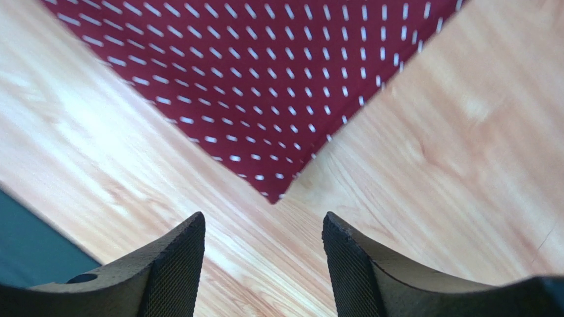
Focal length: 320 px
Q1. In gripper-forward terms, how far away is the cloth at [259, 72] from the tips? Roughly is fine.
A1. About 5 inches, forward only.

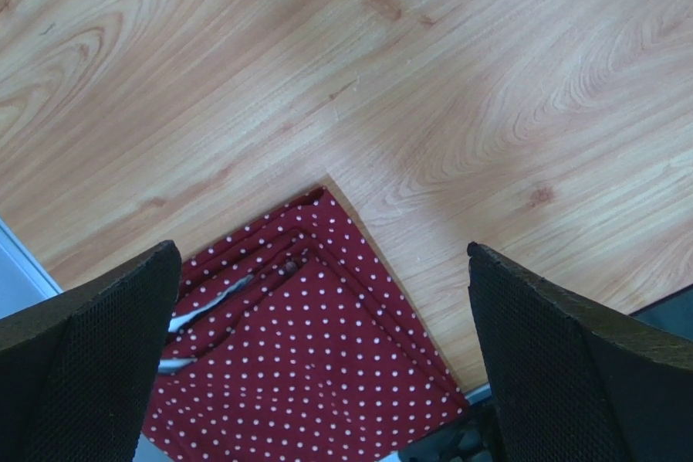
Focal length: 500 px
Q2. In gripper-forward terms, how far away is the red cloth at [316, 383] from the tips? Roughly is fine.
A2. About 2 inches, forward only.

